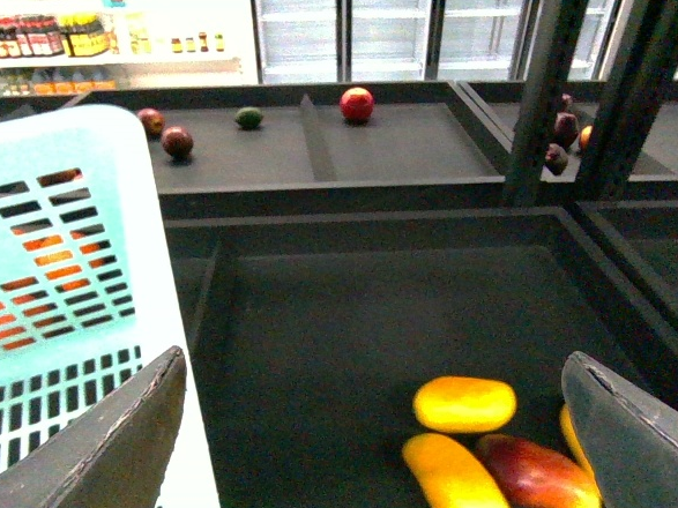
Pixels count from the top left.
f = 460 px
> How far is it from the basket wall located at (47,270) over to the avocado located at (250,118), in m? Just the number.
0.910
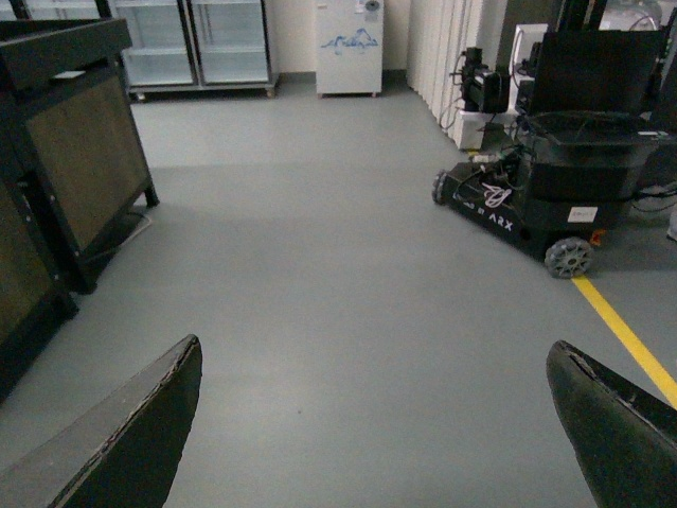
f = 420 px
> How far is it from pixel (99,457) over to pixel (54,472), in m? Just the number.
0.006
